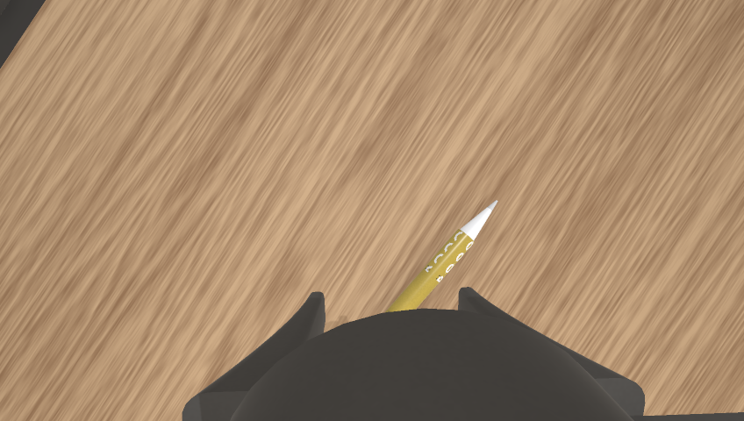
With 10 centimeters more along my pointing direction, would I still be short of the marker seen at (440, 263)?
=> no
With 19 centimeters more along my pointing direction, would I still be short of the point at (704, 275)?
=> no
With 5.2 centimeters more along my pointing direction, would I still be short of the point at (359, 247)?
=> yes
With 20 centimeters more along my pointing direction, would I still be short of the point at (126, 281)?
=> no
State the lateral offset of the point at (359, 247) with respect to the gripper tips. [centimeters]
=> left 1.2 centimeters
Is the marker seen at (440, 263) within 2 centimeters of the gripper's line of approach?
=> no
